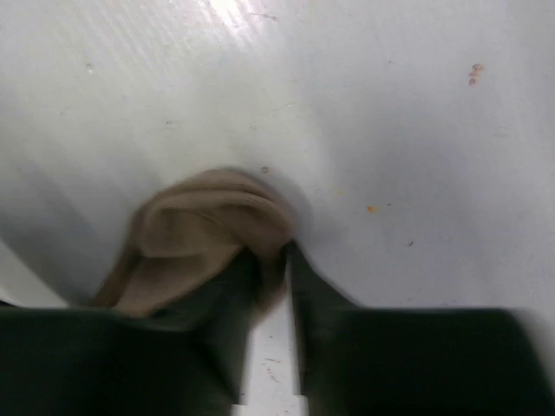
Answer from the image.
pixel (235, 23) depth value: 10.7 cm
farther object (pixel (15, 160) | pixel (244, 188)): Pixel (15, 160)
pixel (398, 105) distance from lens: 10.9 cm
range to pixel (378, 178): 12.4 cm
